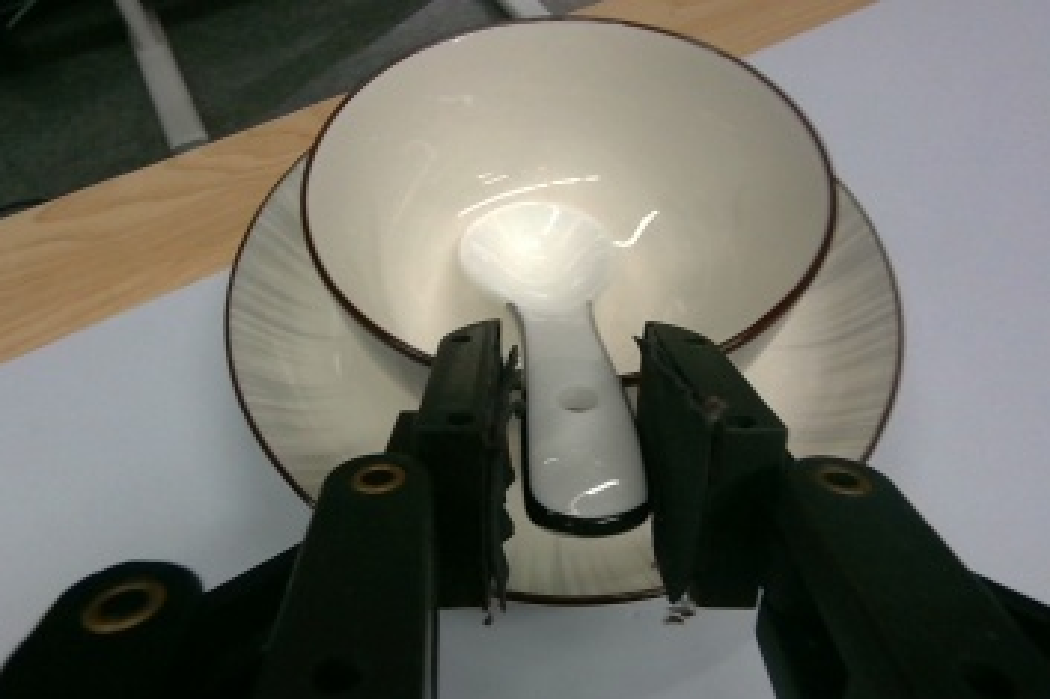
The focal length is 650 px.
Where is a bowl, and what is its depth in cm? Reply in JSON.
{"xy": [596, 117], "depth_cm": 17.9}
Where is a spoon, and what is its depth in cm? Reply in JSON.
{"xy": [536, 245], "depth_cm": 17.7}
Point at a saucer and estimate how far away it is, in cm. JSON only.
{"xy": [325, 379], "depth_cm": 17.6}
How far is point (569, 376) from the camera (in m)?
0.109
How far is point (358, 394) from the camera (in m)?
0.179
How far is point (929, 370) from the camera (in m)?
0.194
